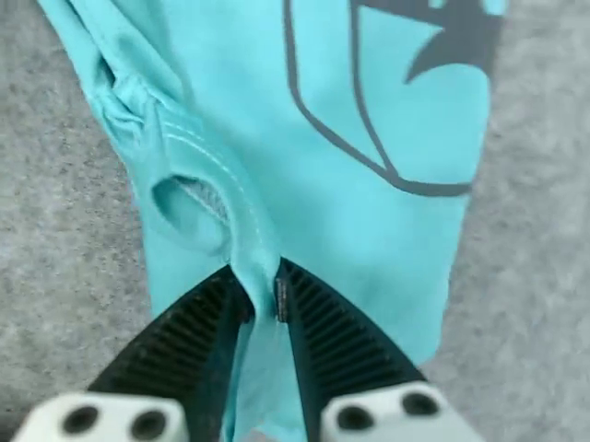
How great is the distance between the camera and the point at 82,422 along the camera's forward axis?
0.240ft

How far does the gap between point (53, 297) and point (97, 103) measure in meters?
0.093

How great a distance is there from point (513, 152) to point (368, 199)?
58 mm

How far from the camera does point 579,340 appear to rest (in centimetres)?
19.9

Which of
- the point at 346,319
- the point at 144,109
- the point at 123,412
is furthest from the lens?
the point at 144,109

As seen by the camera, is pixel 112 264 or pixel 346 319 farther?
pixel 112 264

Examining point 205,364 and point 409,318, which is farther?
point 409,318

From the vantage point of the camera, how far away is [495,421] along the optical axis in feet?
0.724

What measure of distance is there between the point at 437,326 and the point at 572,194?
7.8 centimetres

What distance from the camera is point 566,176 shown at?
168 mm

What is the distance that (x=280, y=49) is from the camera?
14.2 centimetres

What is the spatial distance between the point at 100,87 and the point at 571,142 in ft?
0.561

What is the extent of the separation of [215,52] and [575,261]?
0.177 m

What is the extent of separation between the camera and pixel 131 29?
0.132 meters

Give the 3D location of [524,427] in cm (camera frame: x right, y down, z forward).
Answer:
(12.5, 11.4, 22.4)

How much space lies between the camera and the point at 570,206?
0.175 meters

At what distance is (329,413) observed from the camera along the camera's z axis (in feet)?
0.242

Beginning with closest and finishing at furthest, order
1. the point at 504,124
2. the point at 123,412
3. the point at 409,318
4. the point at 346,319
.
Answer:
the point at 123,412 < the point at 346,319 < the point at 504,124 < the point at 409,318

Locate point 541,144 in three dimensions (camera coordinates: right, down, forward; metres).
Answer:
(0.096, -0.027, 0.161)

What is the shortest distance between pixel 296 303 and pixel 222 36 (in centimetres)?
9.0

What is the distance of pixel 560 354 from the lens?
202 millimetres

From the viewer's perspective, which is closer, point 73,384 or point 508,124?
point 508,124

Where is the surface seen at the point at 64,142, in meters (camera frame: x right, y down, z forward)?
(-0.081, -0.026, 0.152)
